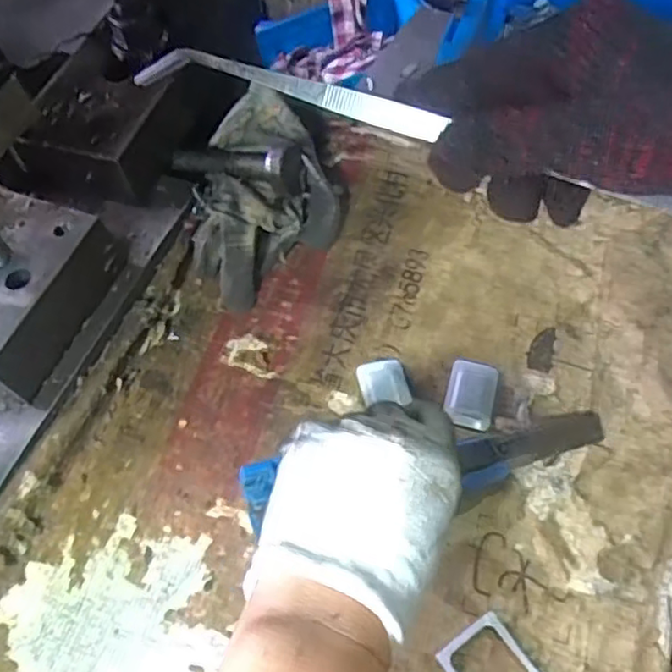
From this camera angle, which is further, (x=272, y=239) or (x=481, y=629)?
(x=272, y=239)

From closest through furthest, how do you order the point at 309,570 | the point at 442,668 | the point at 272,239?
1. the point at 309,570
2. the point at 442,668
3. the point at 272,239

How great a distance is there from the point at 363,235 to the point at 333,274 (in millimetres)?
35

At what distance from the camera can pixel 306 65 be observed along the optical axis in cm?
153.8

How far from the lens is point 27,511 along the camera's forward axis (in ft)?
1.061

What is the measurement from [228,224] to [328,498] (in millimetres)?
204

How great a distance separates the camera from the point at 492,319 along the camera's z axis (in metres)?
0.380

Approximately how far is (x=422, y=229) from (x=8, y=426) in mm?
269

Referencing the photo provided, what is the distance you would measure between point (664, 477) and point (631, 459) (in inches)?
0.68

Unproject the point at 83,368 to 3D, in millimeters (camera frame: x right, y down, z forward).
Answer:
(-143, 18, 358)

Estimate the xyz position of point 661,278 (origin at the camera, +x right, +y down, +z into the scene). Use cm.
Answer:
(19.3, -3.4, 37.7)

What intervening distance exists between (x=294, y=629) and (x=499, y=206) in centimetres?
20.5

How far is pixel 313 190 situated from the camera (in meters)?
0.409

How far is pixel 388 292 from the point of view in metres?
0.387

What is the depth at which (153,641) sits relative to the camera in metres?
0.300

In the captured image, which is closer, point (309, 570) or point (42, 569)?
point (309, 570)

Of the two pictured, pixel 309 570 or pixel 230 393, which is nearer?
pixel 309 570

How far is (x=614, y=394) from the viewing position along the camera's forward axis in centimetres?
35.6

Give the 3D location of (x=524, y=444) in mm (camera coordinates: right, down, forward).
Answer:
(96, 56, 324)

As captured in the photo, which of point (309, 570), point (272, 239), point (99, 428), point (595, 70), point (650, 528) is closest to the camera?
point (309, 570)

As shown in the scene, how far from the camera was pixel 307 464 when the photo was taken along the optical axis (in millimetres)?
252

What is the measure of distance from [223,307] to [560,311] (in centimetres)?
20.2

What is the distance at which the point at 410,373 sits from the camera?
0.365 metres
